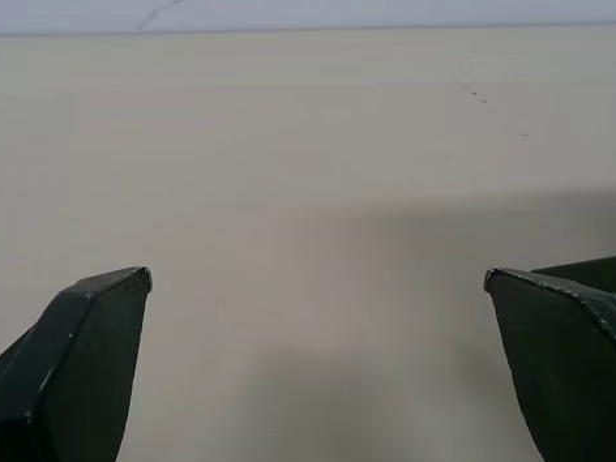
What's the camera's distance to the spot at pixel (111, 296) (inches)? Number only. 3.1
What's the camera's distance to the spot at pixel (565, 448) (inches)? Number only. 3.0
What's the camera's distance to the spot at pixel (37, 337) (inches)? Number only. 2.6
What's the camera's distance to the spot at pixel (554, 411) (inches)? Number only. 3.2
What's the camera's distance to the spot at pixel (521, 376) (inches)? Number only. 3.6
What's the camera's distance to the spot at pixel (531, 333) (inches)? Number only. 3.5
